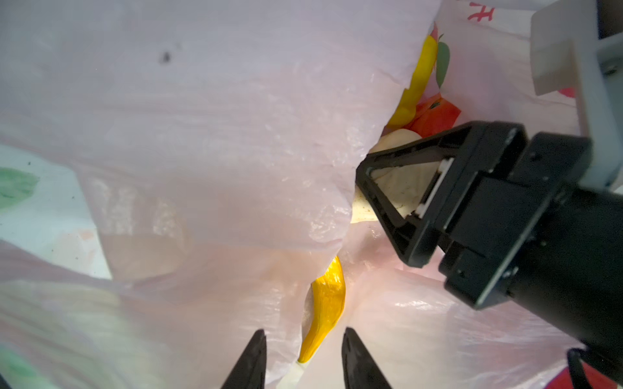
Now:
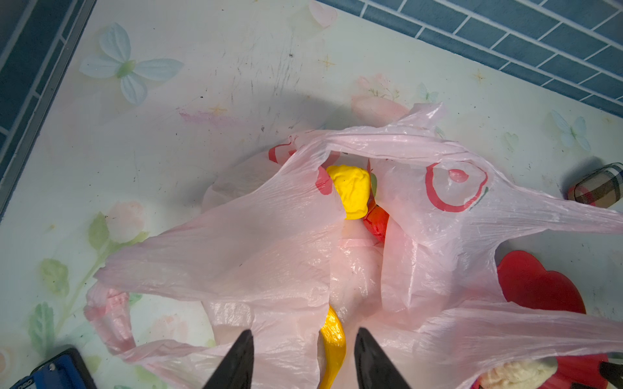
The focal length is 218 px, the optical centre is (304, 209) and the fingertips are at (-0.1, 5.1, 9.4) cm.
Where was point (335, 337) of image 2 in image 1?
[330, 280]
